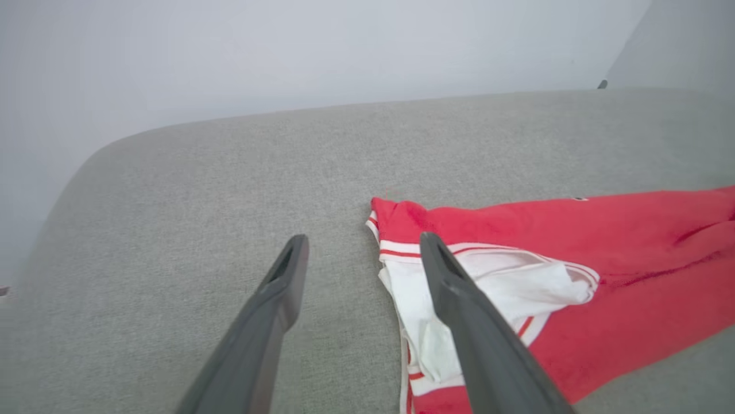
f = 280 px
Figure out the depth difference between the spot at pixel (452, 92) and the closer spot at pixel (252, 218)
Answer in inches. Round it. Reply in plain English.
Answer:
The additional distance from the camera to the spot at pixel (452, 92), beyond the spot at pixel (252, 218), is 14 inches.
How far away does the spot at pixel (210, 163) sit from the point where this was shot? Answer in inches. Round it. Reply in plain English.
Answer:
Along the camera's viewing axis, the spot at pixel (210, 163) is 13 inches out.
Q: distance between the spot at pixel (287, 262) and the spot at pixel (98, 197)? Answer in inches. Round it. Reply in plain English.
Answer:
A string stretched from the spot at pixel (287, 262) to the spot at pixel (98, 197) would measure 14 inches.
